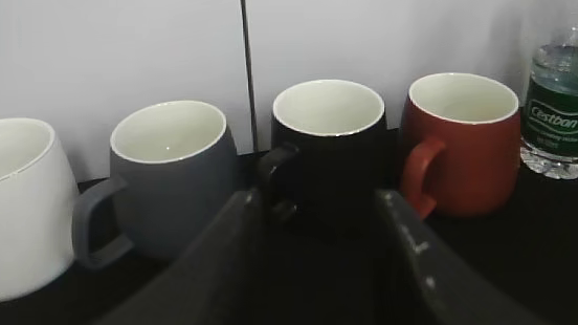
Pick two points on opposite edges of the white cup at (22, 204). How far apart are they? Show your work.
Physical size ≈ 11.6 cm
Edges: (22, 118), (22, 295)
Apparent size = 295 - 118 = 177 px
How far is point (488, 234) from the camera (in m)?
0.342
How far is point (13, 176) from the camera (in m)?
0.293
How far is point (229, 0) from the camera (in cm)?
39.5
